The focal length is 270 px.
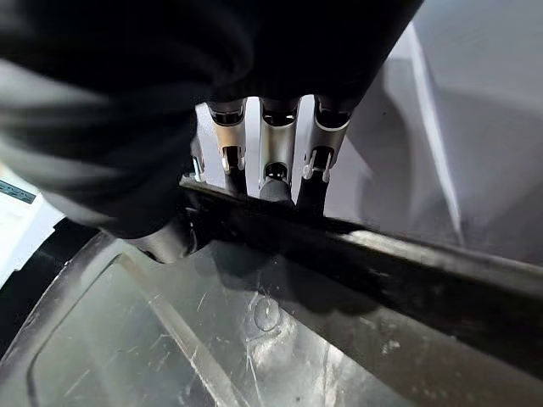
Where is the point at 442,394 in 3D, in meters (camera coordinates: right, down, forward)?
(0.037, 0.036, 0.054)

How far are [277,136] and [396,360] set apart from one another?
88 mm

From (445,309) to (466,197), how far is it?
6.8 centimetres

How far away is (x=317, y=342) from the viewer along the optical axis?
0.07 meters

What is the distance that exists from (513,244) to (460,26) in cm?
8.7

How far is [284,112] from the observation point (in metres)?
0.10

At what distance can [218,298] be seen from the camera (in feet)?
0.31

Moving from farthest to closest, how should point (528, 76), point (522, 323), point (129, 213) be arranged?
point (528, 76)
point (129, 213)
point (522, 323)

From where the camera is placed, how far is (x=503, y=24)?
3.79 inches

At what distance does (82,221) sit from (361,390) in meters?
0.08

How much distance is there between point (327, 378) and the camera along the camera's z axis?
0.219ft

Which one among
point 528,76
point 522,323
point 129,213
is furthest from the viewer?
point 528,76

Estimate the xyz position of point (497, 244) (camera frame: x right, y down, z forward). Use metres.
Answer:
(0.087, 0.010, 0.097)

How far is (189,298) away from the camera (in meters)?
0.10

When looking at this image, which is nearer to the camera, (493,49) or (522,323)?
(522,323)

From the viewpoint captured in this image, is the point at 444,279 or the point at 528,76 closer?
the point at 444,279

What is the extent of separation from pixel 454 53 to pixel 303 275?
0.11 m

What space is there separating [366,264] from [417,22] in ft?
0.38

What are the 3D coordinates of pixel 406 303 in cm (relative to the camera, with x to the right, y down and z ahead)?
(3.5, 2.1, 6.4)

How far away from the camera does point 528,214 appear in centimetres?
9.1

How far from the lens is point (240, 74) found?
0.06m

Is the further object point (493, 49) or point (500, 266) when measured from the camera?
point (493, 49)

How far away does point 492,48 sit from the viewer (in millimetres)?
98
